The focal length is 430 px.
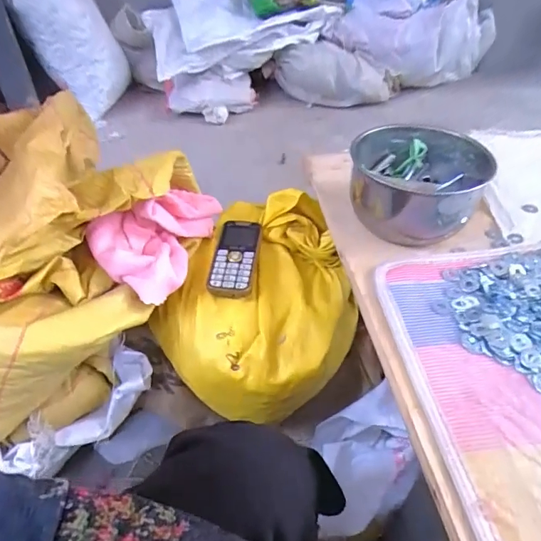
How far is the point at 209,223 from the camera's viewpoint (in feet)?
2.06

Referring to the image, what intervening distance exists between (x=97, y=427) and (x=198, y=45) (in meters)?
1.59

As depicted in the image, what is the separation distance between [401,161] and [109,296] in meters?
0.43

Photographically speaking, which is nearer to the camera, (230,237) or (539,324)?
(539,324)

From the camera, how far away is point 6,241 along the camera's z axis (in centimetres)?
43.4

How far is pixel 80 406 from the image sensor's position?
593 millimetres

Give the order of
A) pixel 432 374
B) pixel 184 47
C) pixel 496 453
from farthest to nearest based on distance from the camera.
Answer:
pixel 184 47 > pixel 432 374 > pixel 496 453

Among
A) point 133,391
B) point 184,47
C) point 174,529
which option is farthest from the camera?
point 184,47

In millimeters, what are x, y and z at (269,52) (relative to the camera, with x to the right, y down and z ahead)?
(-5, -1011, 2005)

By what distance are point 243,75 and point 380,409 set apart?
1.68m

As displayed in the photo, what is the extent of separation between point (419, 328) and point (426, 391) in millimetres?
72

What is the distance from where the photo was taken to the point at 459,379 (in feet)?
1.29

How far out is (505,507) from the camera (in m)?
0.32

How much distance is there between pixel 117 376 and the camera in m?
0.60

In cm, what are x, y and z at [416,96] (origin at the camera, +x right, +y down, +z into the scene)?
(81.9, -97.4, 242.4)

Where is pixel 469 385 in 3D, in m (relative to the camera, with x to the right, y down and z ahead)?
(0.179, 0.103, 0.389)

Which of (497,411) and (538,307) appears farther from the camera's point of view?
(538,307)

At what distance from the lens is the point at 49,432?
55.2 centimetres

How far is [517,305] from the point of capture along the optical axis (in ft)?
1.45

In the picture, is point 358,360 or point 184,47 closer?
point 358,360

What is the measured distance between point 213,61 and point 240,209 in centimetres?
134.0

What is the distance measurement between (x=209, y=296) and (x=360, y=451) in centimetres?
31.1

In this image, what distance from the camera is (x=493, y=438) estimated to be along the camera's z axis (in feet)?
1.16
